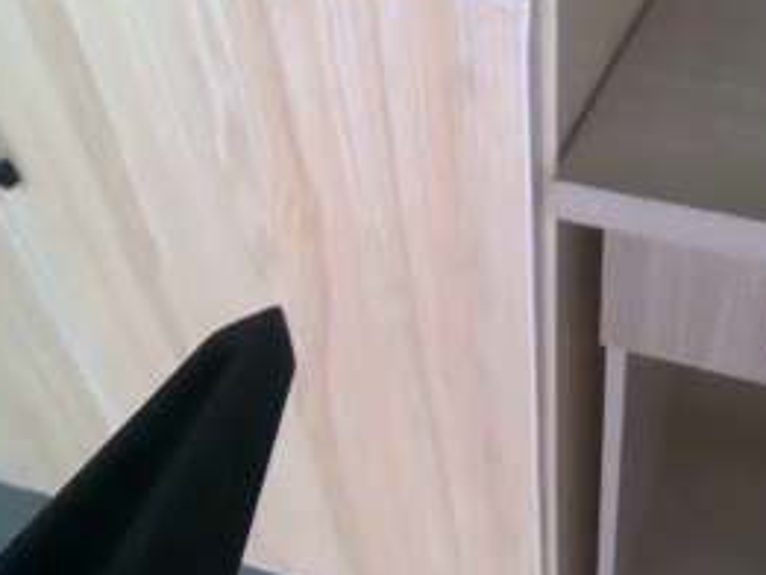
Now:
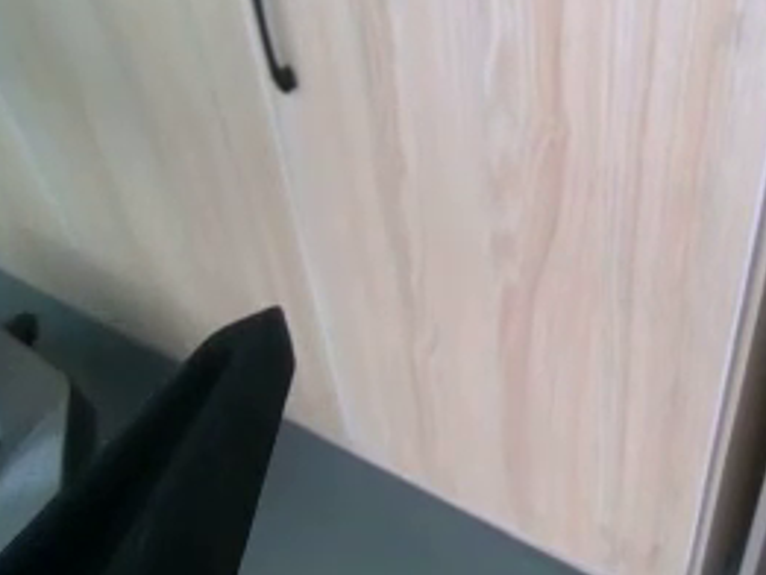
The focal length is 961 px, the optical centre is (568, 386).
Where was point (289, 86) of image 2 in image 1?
[10, 180]
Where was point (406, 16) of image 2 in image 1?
[119, 96]
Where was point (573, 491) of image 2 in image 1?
[411, 555]
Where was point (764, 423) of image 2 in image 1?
[592, 459]
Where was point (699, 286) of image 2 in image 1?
[489, 340]
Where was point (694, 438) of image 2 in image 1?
[518, 489]
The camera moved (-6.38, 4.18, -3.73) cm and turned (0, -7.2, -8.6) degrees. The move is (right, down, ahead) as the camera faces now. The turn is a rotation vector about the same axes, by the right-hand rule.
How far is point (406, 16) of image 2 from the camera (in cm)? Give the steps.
In image 1: (119, 96)
Lens distortion: small
Corrected for the turn = (119, 96) rotated by (0, 7.2, 8.6) degrees = (303, 57)
Disparity in x = 303 − 406 = -103 px
Pixels from centre = 303 − 568 = -265 px
Depth = (focal length × move right − pixels from centre × move ahead) / disparity = (961 × (-6.38) − (-265) × (-3.73)) / (-103) = (-6131.18 − 988.45) / (-103) = -7119.63 / (-103) = 69.1 cm
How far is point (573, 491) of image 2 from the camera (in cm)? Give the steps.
In image 1: (411, 555)
Lens distortion: small
Corrected for the turn = (411, 555) rotated by (0, 7.2, 8.6) degrees = (510, 537)
Disparity in x = 510 − 573 = -63 px
Pixels from centre = 510 − 568 = -58 px
Depth = (focal length × move right − pixels from centre × move ahead) / disparity = (961 × (-6.38) − (-58) × (-3.73)) / (-63) = (-6131.18 − 216.34) / (-63) = -6347.52 / (-63) = 100.8 cm
